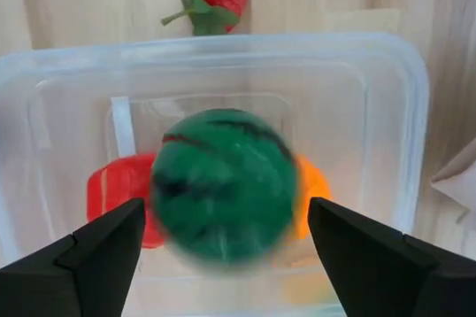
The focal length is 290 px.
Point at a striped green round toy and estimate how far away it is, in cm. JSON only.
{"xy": [225, 175], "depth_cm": 10.7}
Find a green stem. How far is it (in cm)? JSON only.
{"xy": [167, 19], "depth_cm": 17.3}
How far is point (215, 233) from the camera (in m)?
0.11
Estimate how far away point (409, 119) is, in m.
0.19
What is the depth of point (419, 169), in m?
0.20
